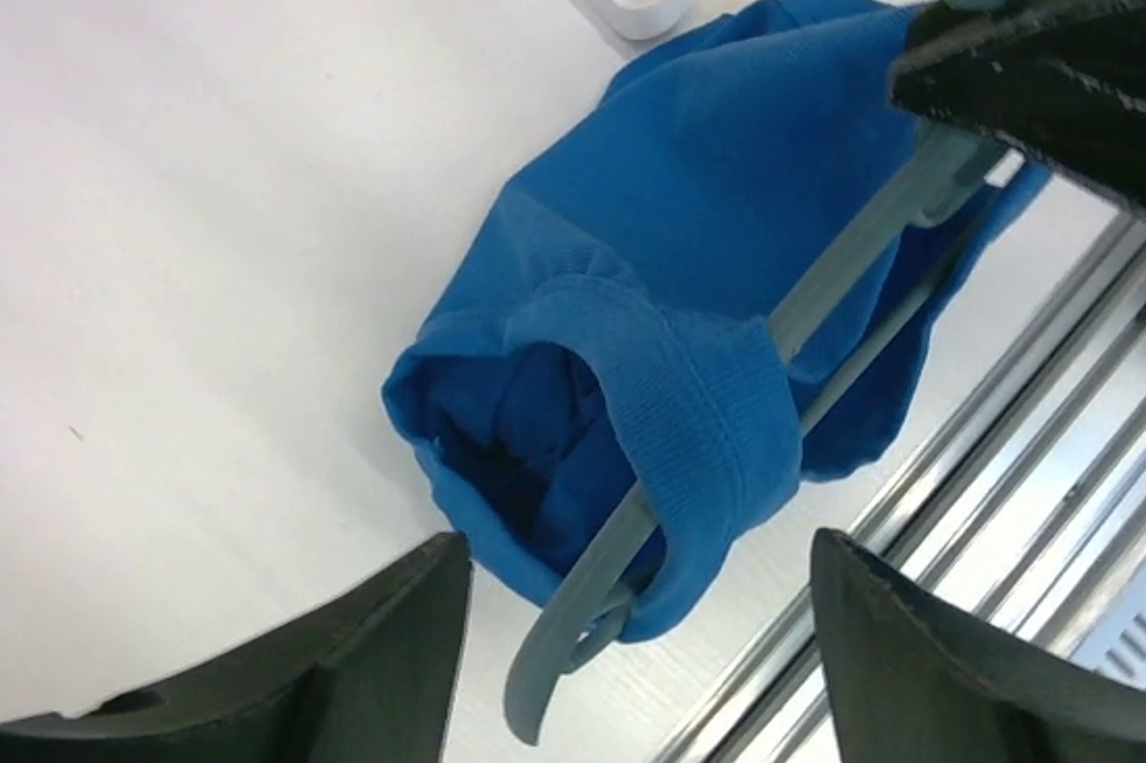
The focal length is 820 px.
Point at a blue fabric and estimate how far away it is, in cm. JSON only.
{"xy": [762, 138], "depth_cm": 29.7}
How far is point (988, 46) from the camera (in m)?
0.17
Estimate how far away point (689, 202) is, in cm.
31.5
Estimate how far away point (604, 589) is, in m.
0.20
